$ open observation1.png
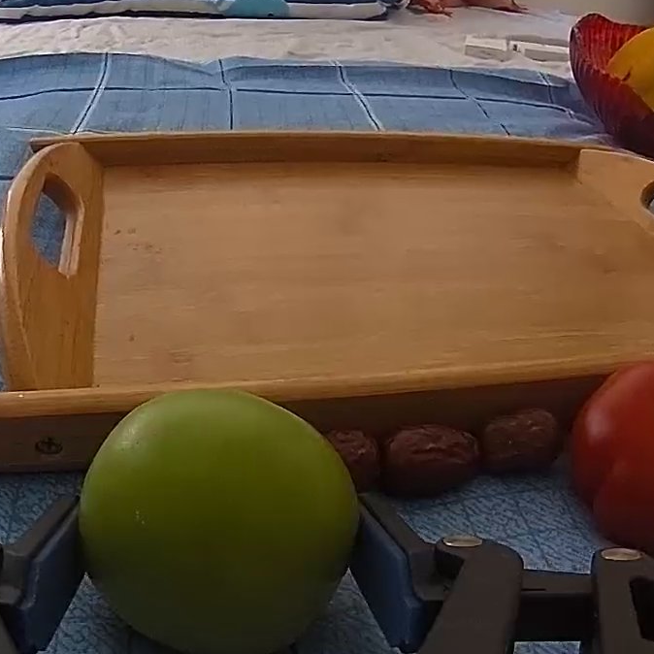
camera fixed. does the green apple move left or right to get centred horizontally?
right
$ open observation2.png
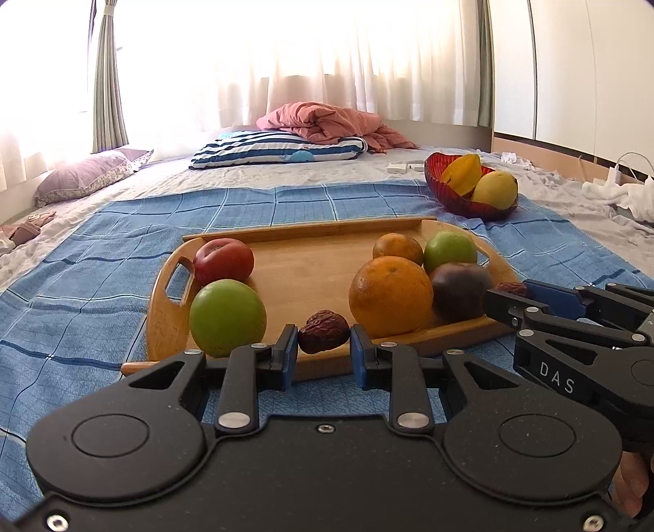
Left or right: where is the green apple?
left
